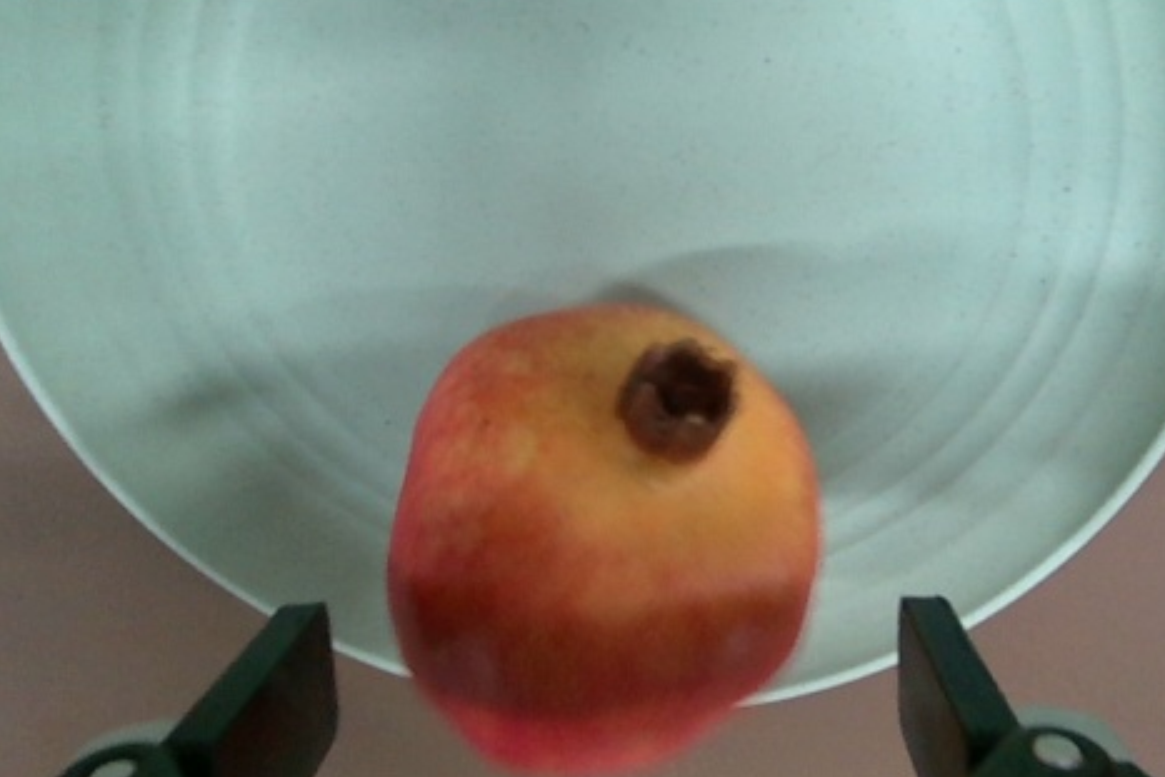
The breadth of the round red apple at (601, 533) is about 8 centimeters.
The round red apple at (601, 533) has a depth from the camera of 15 centimeters.
